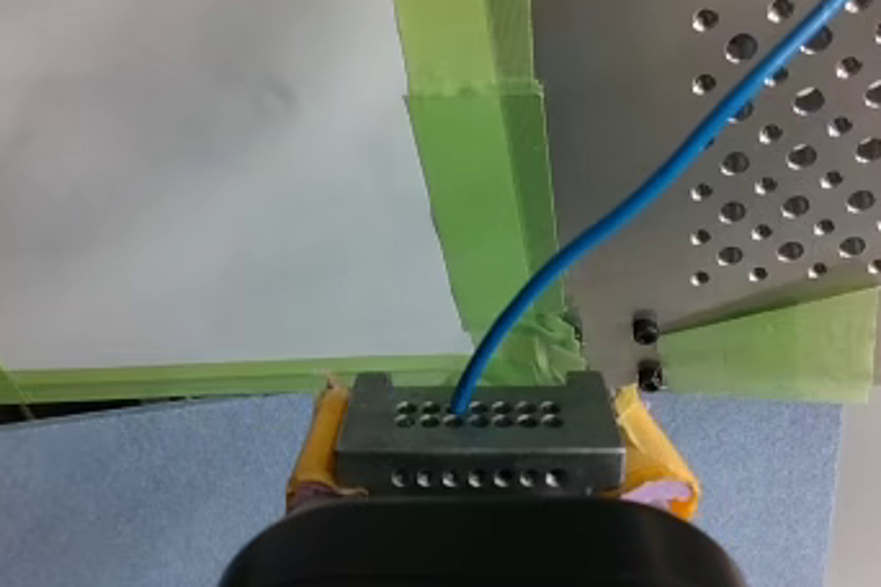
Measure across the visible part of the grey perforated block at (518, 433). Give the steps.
True span ≈ 4.2 cm
Endpoints: (338, 433), (619, 433)
Apparent span = 619 - 338 = 281 px
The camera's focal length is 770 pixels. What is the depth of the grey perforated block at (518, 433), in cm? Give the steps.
Distance = focal length * true span / apparent span = 770 * 4.2 / 281 = 11.5 cm
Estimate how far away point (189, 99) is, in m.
0.262
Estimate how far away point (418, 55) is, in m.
0.238
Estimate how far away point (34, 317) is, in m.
0.360
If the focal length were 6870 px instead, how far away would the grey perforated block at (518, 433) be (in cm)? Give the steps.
Distance = focal length * true span / apparent span = 6870 * 4.2 / 281 = 102.7 cm
